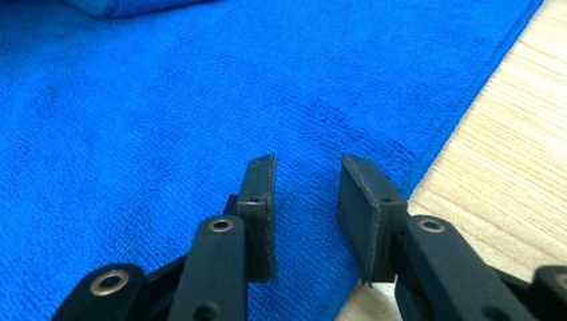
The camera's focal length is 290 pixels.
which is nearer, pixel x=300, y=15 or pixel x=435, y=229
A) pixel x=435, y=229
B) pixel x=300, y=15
A)
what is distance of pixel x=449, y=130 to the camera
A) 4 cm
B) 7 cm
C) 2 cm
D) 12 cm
D)
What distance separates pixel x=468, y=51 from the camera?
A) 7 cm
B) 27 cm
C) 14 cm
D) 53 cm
C)
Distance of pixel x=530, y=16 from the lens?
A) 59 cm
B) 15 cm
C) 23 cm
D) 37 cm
B)
